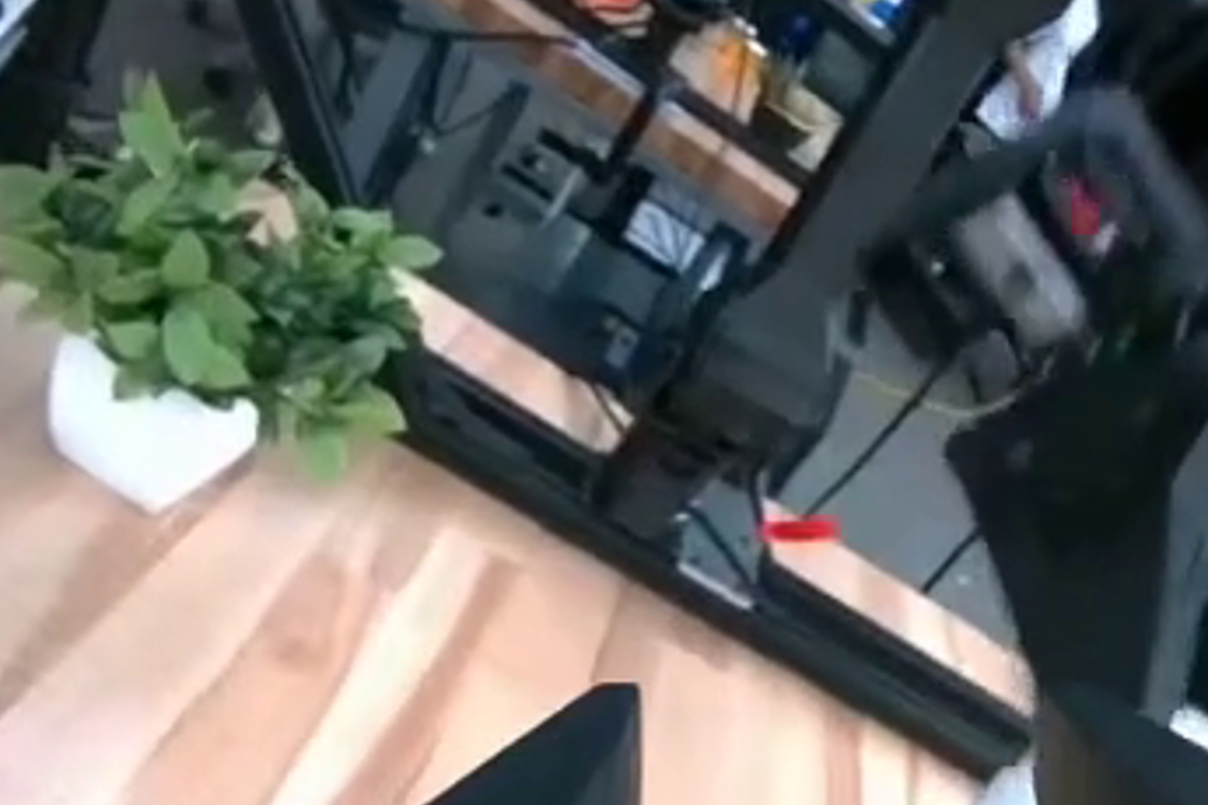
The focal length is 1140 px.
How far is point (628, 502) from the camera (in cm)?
62.7
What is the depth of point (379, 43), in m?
1.475
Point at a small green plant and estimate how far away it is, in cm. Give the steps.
Position in the image: (239, 309)
Edges: (4, 165), (379, 377)
Span in pixels = sqrt((379 - 4)^2 + (377 - 165)^2) = 431 px
Physical span: about 15.4 cm
Distance from the camera = focal length * physical span / span in pixels = 1140 * 15.4 / 431 = 40.7 cm
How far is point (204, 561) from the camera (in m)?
0.464
